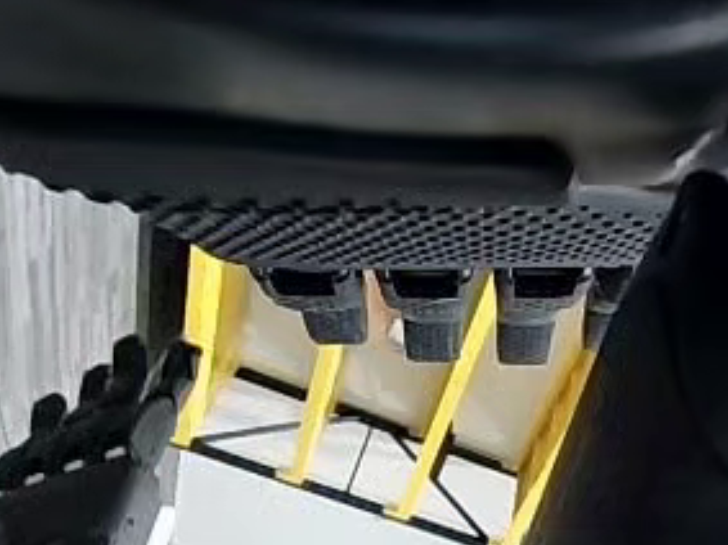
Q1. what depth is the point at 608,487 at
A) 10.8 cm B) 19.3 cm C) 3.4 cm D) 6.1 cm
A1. D

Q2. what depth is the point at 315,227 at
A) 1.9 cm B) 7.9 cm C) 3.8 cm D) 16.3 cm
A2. B

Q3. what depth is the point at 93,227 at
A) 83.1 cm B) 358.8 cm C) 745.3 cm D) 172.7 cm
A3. D

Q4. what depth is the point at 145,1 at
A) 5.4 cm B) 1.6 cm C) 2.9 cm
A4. A

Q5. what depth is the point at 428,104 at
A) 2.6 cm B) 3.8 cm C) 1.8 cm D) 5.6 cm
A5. D

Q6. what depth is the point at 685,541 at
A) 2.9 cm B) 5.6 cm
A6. B

